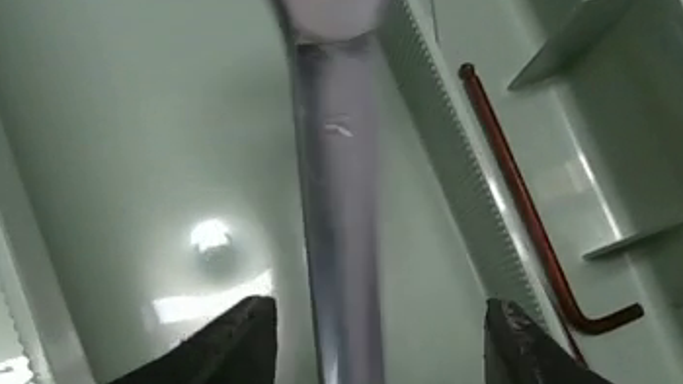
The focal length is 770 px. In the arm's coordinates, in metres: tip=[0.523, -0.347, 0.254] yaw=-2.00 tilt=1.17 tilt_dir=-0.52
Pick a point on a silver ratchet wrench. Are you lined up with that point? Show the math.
Silver ratchet wrench: at (330, 2)
Spot straight below the gripper: (320, 363)
Offset right in the image ≈ -0.014 m
Offset up in the image ≈ 0.052 m
Image right, in the arm's axes = (cos(yaw), sin(yaw)) = (cos(-2.00), sin(-2.00)) = (-0.416, -0.909)
Image up, in the arm's axes = (-sin(yaw), cos(yaw)) = (0.909, -0.416)
Move = offset right · image right + offset up · image up = -0.014 · (-0.416, -0.909) + 0.052 · (0.909, -0.416) = (0.053, -0.009) m
Target = tip + move = (0.523, -0.347) + (0.053, -0.009) = (0.576, -0.356) m
Length of the move = √(0.053² + (-0.009)²) = 0.054 m
Lined up (within 0.02 m)? 0.054 ≥ 0.02, so no
